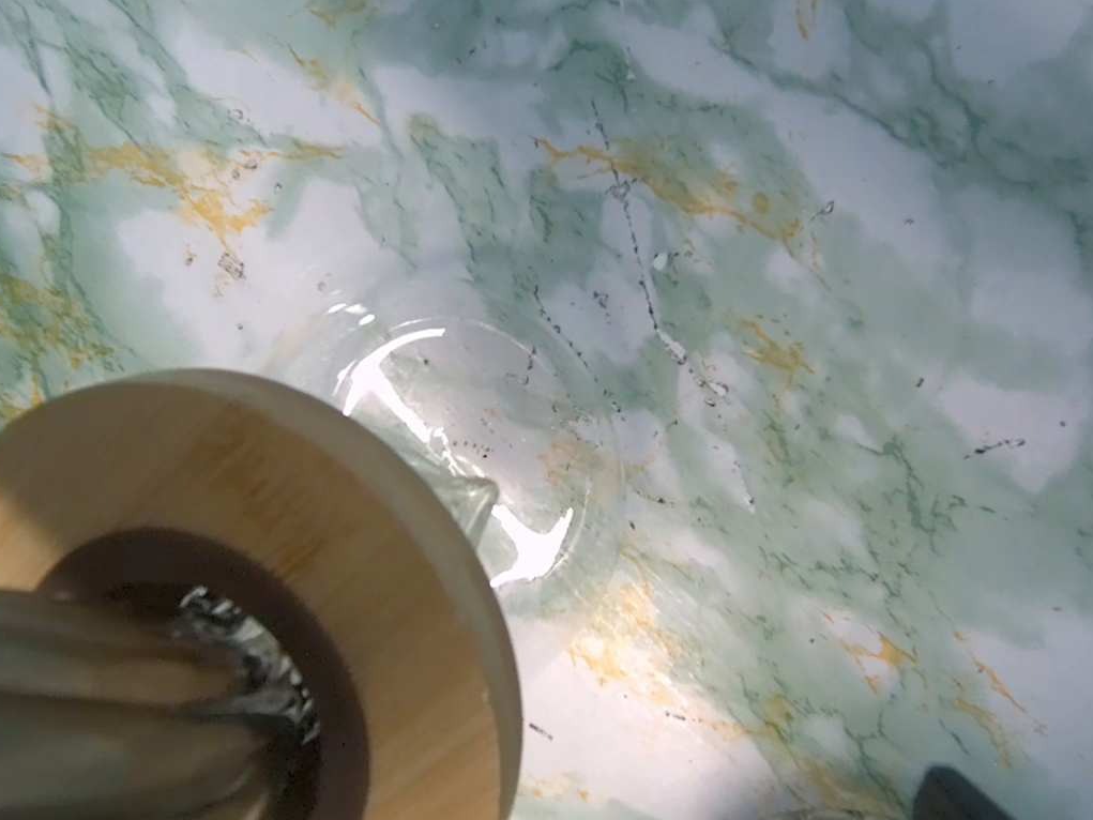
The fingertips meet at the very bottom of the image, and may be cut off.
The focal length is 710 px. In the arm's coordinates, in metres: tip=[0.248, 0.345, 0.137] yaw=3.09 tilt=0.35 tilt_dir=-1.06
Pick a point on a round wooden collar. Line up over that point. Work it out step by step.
Round wooden collar: at (190, 477)
Spot straight below the gripper: (631, 503)
Error right in the picture: about -0.053 m
Error up in the picture: about 0.038 m
Picture right, in the arm's axes = (cos(yaw), sin(yaw)) = (cos(3.09), sin(3.09)) = (-0.999, 0.052)
Picture up, in the arm's axes = (-sin(yaw), cos(yaw)) = (-0.052, -0.999)
Move = error right * picture right + error up * picture up = -0.053 * (-0.999, 0.052) + 0.038 * (-0.052, -0.999) = (0.051, -0.041) m
Target = tip + move = (0.248, 0.345) + (0.051, -0.041) = (0.299, 0.304) m
Distance to move = sqrt(0.051^2 + (-0.041)^2) = 0.065 m
Lined up to begin with (within 0.02 m)? 0.065 >= 0.02, so no
